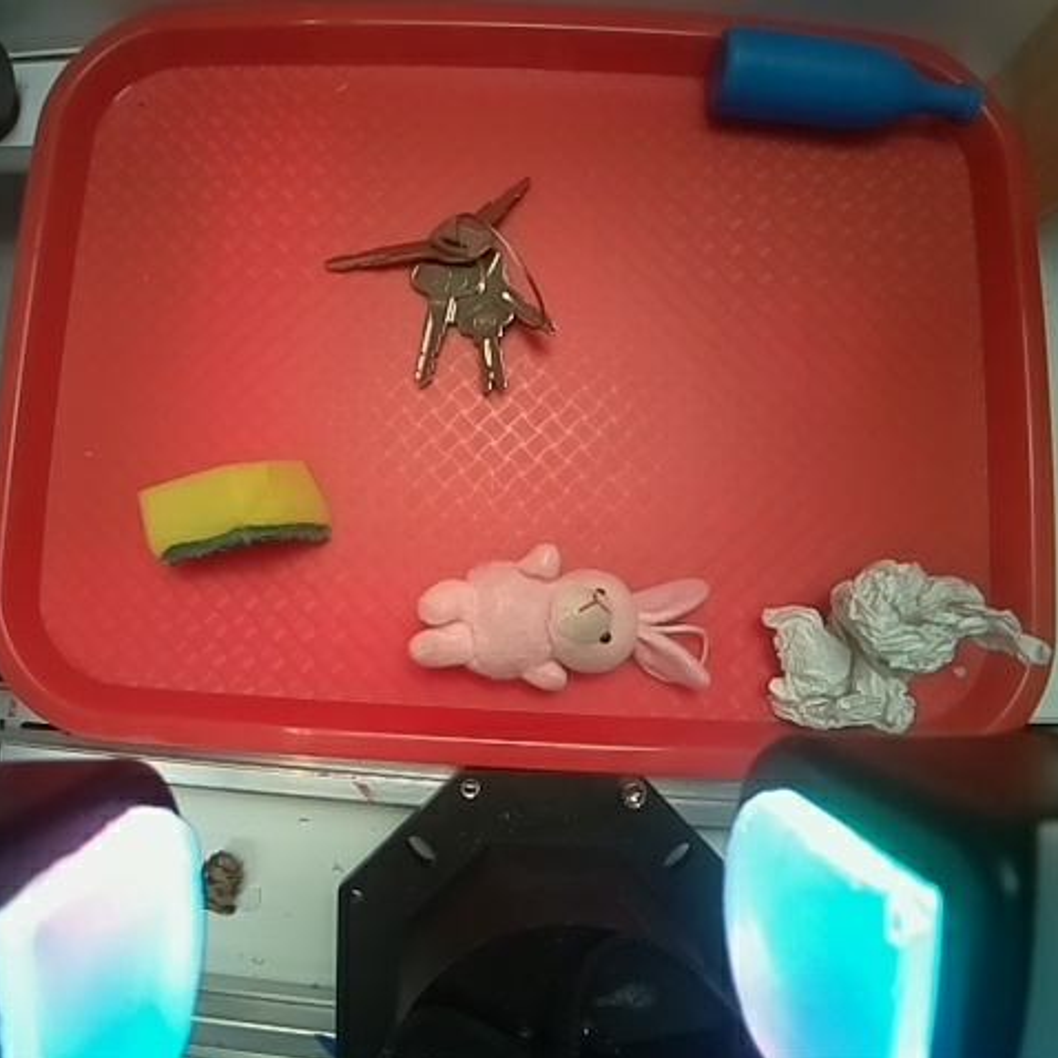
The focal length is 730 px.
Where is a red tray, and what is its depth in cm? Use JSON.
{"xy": [78, 268], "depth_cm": 30.5}
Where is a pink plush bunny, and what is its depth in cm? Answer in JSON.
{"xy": [550, 623], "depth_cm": 26.3}
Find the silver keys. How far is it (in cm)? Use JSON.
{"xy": [468, 291], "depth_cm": 28.6}
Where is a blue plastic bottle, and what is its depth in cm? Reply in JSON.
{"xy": [828, 78], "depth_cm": 27.0}
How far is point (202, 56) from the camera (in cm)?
31.1
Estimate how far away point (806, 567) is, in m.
0.28
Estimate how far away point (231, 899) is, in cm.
27.6
